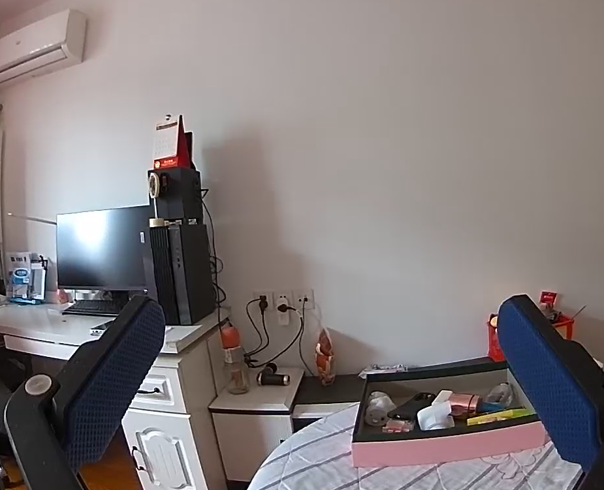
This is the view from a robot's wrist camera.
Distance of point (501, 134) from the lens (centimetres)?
153.8 cm
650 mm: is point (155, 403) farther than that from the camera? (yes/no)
yes
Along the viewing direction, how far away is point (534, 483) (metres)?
0.380 m
